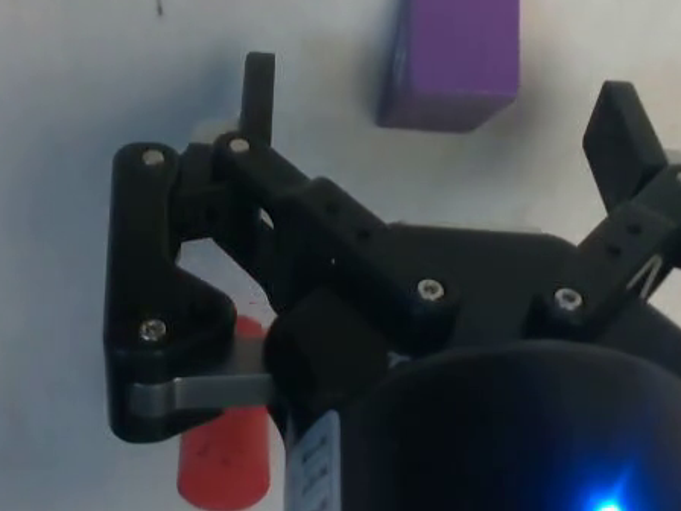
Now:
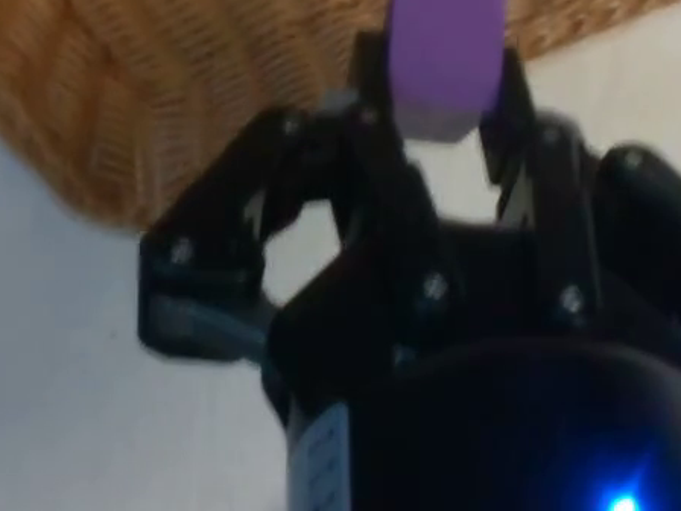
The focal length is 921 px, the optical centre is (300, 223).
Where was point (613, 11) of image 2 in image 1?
out of view
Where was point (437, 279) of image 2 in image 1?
moved
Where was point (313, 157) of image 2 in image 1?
moved
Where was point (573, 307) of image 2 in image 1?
moved
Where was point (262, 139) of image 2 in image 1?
moved
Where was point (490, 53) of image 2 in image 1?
moved
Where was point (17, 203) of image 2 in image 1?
out of view
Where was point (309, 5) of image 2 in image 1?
out of view
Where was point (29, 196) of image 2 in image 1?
out of view
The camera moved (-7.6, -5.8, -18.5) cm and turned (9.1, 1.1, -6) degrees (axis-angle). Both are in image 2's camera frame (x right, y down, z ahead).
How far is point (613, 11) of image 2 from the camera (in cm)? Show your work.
In image 1: out of view, so can't triangulate
Estimated depth ≈ 31.8 cm
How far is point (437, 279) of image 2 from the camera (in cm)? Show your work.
In image 1: it moved, so can't triangulate
Estimated depth ≈ 13.7 cm
